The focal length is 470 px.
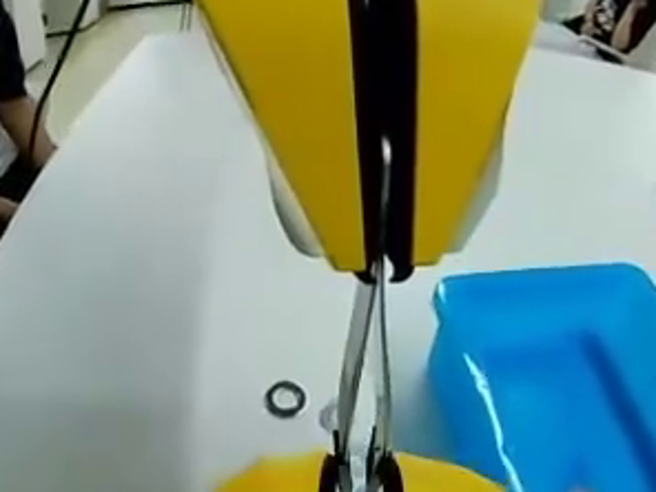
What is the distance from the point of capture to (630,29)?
166.9 cm

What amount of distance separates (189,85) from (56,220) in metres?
0.250

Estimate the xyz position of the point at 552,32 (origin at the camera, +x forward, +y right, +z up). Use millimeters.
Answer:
(1870, 1046, 1022)

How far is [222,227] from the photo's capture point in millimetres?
300

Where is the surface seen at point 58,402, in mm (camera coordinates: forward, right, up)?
(193, -133, -75)

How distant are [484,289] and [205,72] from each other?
1.471 feet

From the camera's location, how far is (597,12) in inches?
72.91

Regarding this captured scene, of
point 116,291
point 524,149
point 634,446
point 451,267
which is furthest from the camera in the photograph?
point 524,149

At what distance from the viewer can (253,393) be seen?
209 mm

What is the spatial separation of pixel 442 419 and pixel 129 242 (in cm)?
21.4

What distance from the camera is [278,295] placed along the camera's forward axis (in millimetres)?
256

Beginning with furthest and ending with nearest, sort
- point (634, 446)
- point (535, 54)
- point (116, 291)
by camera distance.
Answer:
point (535, 54) > point (116, 291) > point (634, 446)

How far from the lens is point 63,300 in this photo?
0.242 m

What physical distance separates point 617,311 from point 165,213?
286mm

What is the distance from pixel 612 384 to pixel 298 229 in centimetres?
22.4

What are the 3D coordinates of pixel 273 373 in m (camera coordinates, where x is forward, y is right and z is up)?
(0.217, -0.026, -0.061)

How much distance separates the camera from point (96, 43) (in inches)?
123.03

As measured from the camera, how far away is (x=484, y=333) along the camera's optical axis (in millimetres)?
214

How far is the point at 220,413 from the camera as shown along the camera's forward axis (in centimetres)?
19.9

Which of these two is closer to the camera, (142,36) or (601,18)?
(601,18)

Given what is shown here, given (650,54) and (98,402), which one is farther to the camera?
(650,54)

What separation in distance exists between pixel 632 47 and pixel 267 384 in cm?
231.2

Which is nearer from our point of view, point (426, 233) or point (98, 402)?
point (426, 233)
